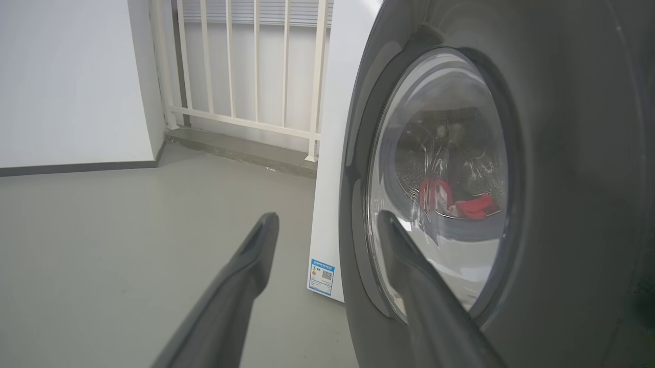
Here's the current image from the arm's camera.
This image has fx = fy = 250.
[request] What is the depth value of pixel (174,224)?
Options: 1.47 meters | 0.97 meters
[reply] 0.97 meters
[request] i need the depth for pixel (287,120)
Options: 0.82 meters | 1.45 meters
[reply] 1.45 meters
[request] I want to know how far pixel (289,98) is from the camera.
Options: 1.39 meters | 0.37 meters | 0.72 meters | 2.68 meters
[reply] 1.39 meters
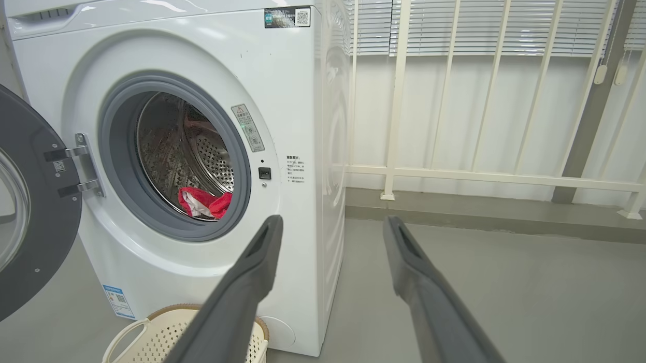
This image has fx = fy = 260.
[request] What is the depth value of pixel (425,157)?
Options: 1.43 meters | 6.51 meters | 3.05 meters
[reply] 1.43 meters
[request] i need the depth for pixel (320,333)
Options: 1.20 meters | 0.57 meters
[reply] 0.57 meters
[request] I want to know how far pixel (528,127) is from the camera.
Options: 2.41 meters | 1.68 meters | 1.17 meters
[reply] 1.17 meters
